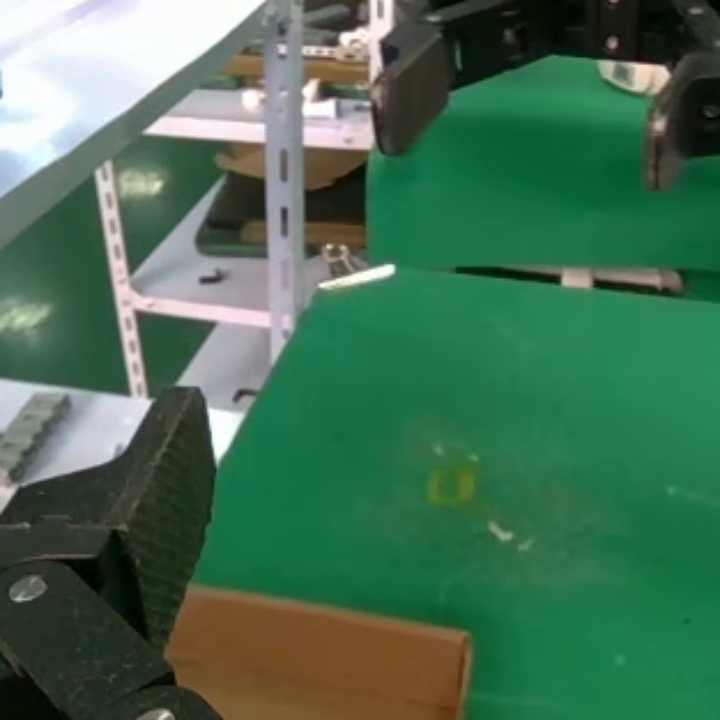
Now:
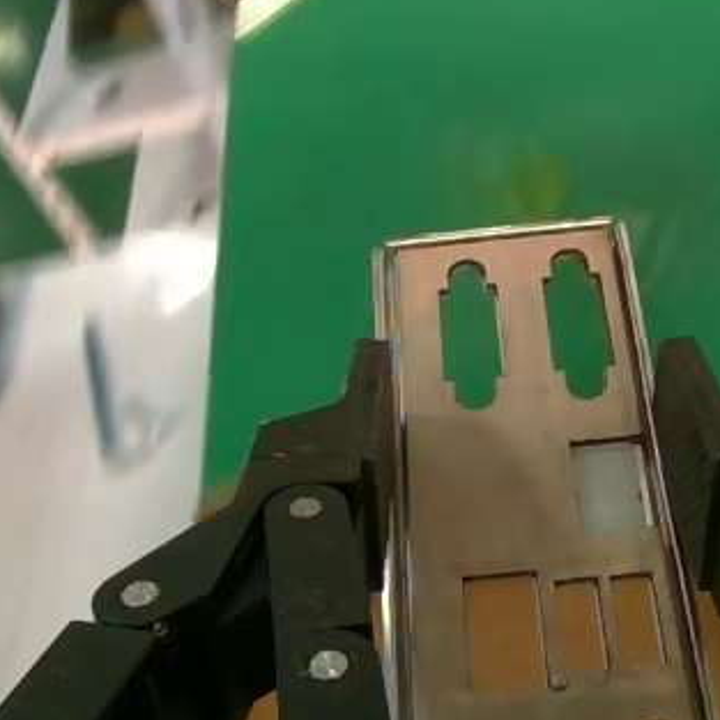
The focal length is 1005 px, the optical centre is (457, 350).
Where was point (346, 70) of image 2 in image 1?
[371, 348]
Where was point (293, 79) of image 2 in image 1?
[334, 340]
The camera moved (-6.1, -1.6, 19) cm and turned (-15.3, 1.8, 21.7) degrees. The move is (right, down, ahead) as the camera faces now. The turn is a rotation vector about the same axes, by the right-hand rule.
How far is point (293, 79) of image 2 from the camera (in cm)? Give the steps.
Match in image 1: (334, 340)
Lens distortion: small
With the camera's turn undone = (334, 340) rotated by (15.3, -1.8, -21.7) degrees = (251, 126)
Disparity in y = 126 - 79 = 47 px
Pixels from centre = 126 - 350 = -224 px
Depth = (focal length · move down - pixels from centre · move ahead) / disparity = (1005 · (-1.6) - (-224) · 19) / 47 = (-1608 - (-4256)) / 47 = 2648 / 47 = 56.3 cm
